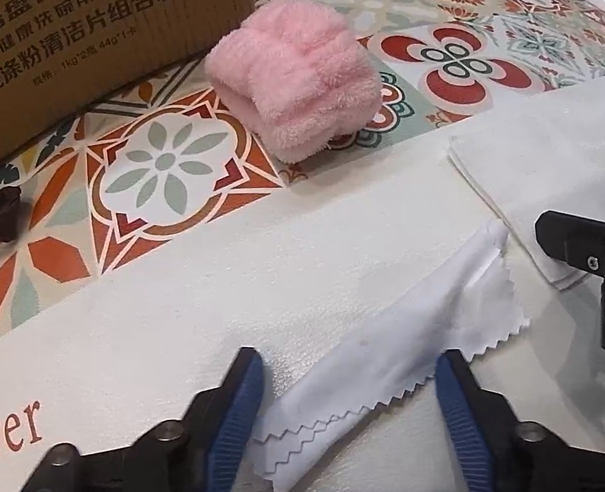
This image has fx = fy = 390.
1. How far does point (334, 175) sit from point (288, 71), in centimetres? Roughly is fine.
Approximately 5 cm.
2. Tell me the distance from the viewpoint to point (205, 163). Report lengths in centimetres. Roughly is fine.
Approximately 18 cm.
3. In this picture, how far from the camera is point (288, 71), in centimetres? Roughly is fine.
Approximately 14 cm.
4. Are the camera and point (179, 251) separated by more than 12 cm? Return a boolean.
True
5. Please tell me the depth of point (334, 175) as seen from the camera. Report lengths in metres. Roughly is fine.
Approximately 0.17 m.
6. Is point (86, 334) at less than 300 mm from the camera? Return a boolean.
True
